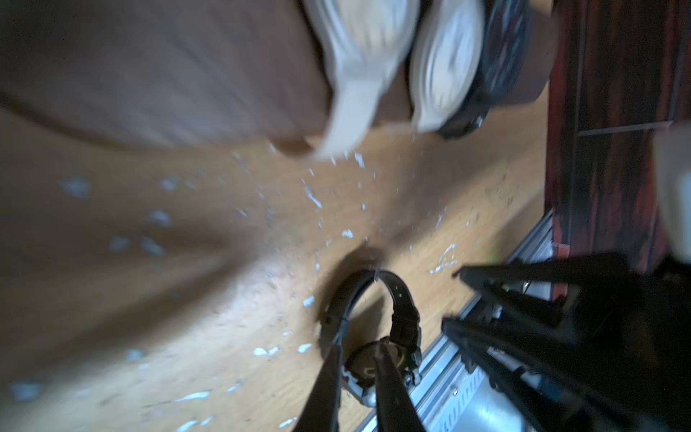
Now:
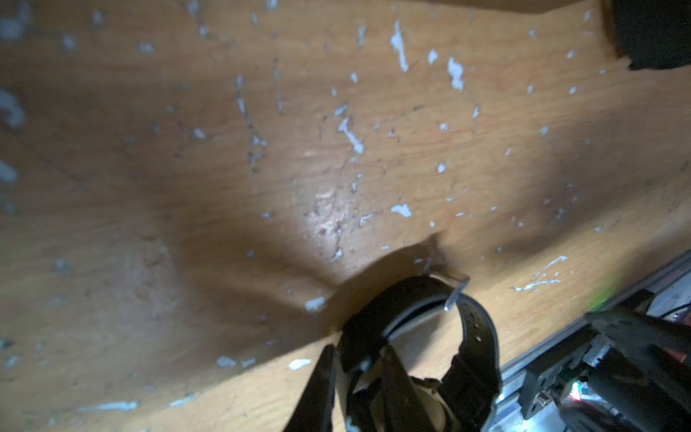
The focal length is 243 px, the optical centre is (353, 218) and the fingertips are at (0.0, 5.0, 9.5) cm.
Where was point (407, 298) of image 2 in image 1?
[354, 283]
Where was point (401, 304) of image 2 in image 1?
[351, 288]
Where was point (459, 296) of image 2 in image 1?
[380, 272]
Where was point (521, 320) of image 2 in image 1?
[441, 294]
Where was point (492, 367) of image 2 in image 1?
[411, 307]
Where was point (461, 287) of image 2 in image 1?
[379, 266]
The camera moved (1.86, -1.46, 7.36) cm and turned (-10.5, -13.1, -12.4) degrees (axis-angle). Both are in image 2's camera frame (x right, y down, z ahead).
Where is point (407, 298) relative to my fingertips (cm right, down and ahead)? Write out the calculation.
Match in image 1: (354, 283)
Lens distortion: small
With the camera's turn undone = (354, 283) rotated by (10.5, 13.1, 12.4) degrees = (400, 243)
Disparity in y = 243 - 298 = -55 px
Pixels from centre = 243 - 218 = 25 px
Depth = (focal length * move down - pixels from centre * move ahead) / disparity = (243 * (-1.46) - 25 * 7.36) / (-55) = (-354.78 - 184) / (-55) = -538.78 / (-55) = 9.8 cm
Right of the camera ≈ 2.2 cm
Down from the camera ≈ 3.0 cm
Offset = (right, down, depth) - fingertips = (2.2, 3.0, 9.8) - (0.0, 5.0, 9.5) = (2.2, -2.0, 0.3) cm
Would the fingertips close on that exact spot? maybe
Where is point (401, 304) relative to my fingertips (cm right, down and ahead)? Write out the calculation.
Match in image 1: (351, 288)
Lens distortion: small
With the camera's turn undone = (351, 288) rotated by (10.5, 13.1, 12.4) degrees = (396, 247)
Disparity in y = 247 - 304 = -57 px
Pixels from centre = 247 - 218 = 29 px
Depth = (focal length * move down - pixels from centre * move ahead) / disparity = (243 * (-1.46) - 29 * 7.36) / (-57) = (-354.78 - 213.44) / (-57) = -568.22 / (-57) = 10.0 cm
Right of the camera ≈ 2.0 cm
Down from the camera ≈ 3.3 cm
Offset = (right, down, depth) - fingertips = (2.0, 3.3, 10.0) - (0.0, 5.0, 9.5) = (2.0, -1.7, 0.5) cm
Would the fingertips close on that exact spot? maybe
